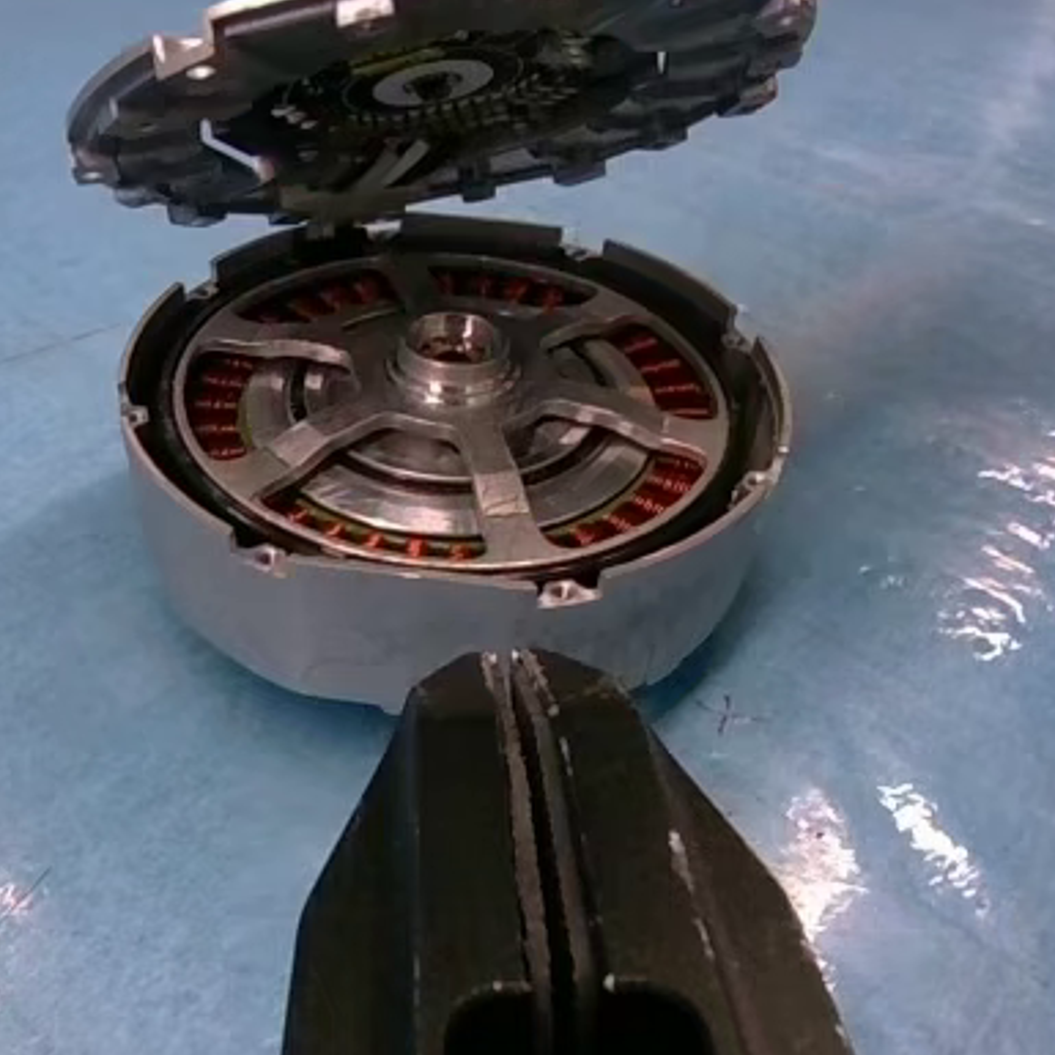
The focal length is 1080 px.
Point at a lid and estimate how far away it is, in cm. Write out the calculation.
Position in the image: (475, 67)
Opposite edges: (69, 141), (814, 6)
Span in the image = sqrt((814 - 69)**2 + (141 - 6)**2) = 757 px
Physical span ~ 8.1 cm
Distance = focal length * physical span / span in the image = 1080 * 8.1 / 757 = 11.6 cm
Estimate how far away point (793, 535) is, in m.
0.181
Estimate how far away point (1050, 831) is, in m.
0.138
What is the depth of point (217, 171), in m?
0.130
